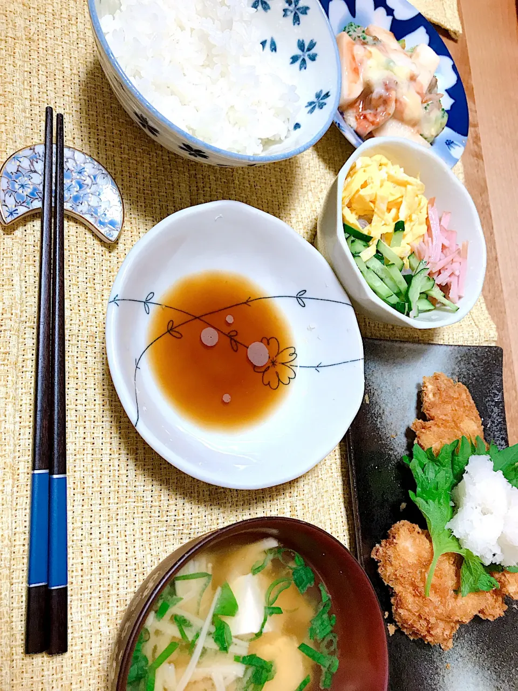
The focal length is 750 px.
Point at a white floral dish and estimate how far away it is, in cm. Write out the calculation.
Position in the image: (303, 313)
Edge pixels: (181, 211), (297, 476)
Apparent size = sqrt((297 - 181)^2 + (476 - 211)^2) = 289 px
Real size: about 12.8 cm
Depth = focal length * real size / apparent size = 750 * 12.8 / 289 = 33.2 cm
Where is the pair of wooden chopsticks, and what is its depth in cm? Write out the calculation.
Position in the image: (49, 422)
Edge pixels: (46, 650), (49, 111)
Apparent size = sqrt((49 - 46)^2 + (650 - 111)^2) = 539 px
Real size: about 20.0 cm
Depth = focal length * real size / apparent size = 750 * 20.0 / 539 = 27.8 cm
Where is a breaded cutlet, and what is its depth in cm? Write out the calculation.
Position in the image: (446, 413)
Edge pixels: (438, 453), (444, 374)
Apparent size = sqrt((444 - 438)^2 + (453 - 374)^2) = 79 px
Real size: about 3.7 cm
Depth = focal length * real size / apparent size = 750 * 3.7 / 79 = 35.1 cm
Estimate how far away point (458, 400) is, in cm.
35.8
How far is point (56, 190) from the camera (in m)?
0.297
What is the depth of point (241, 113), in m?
0.317
